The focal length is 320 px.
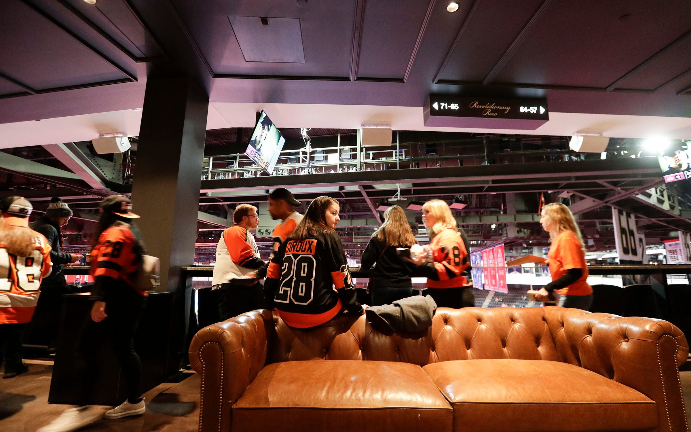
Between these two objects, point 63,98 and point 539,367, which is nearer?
point 539,367

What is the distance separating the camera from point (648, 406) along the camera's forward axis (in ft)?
5.19

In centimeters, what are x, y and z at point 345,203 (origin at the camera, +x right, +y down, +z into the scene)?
(1, -48, 1227)

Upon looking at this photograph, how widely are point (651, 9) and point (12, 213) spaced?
233 inches

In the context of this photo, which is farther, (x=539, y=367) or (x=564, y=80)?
(x=564, y=80)

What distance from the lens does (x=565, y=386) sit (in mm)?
1639

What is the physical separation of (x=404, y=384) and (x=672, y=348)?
138cm

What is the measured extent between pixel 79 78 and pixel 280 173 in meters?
7.06

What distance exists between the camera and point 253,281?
2.86m

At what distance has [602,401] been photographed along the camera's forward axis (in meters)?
1.56

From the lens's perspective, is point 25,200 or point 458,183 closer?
point 25,200

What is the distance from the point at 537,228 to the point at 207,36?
1393 centimetres

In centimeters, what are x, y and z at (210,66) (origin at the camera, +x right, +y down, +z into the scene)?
(-155, -171, 370)

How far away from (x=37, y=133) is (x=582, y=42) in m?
8.35

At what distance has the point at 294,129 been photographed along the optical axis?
33.8 ft

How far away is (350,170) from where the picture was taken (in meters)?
8.82

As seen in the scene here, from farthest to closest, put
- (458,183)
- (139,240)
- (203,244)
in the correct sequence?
1. (203,244)
2. (458,183)
3. (139,240)

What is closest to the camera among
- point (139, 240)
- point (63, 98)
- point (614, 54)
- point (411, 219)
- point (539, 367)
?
point (539, 367)

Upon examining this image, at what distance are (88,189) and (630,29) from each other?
34.0 feet

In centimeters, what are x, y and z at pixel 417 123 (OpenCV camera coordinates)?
(120, -154, 541)

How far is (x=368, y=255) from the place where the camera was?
8.60 ft

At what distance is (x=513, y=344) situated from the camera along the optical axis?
222cm

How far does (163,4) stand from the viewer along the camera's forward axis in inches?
111
